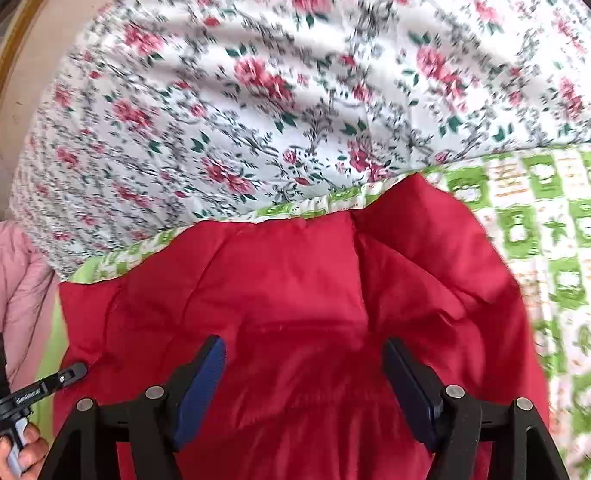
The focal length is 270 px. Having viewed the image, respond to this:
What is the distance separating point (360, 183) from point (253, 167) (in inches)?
4.28

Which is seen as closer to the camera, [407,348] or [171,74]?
[407,348]

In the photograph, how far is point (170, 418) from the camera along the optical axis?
60mm

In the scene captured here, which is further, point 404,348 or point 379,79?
point 379,79

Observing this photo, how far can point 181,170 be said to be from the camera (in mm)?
271

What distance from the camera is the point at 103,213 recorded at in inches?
13.07

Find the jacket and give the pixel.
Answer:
(296, 300)

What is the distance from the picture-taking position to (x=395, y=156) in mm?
232

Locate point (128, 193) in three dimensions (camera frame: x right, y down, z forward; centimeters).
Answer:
(-22.1, -6.7, 29.9)

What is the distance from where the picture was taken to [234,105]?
8.41 inches

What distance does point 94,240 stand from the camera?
39.2 centimetres

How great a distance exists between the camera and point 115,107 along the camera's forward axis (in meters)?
0.209

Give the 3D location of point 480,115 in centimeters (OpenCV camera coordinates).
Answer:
(16.1, -11.6, 17.3)

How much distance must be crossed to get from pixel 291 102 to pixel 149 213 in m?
0.245

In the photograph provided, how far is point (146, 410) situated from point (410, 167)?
0.268m

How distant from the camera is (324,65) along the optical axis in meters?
0.177

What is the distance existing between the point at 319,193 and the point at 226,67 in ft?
0.524

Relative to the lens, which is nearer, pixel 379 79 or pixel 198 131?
pixel 379 79
